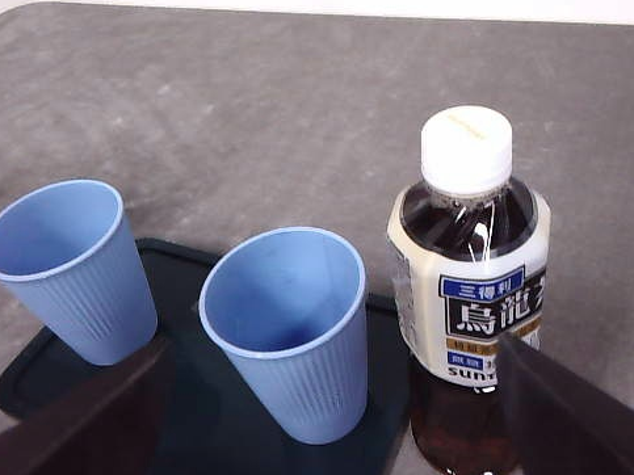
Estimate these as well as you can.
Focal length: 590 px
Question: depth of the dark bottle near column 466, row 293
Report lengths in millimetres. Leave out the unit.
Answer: 211

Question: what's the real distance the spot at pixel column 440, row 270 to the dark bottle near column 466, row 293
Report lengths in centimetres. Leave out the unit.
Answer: 1.3

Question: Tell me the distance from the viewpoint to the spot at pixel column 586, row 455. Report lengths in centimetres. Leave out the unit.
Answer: 8.6

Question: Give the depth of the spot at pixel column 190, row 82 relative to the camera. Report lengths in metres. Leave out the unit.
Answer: 0.673

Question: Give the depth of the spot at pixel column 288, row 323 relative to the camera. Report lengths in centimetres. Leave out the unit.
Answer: 35.8

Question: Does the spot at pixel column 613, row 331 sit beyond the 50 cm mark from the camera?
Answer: no

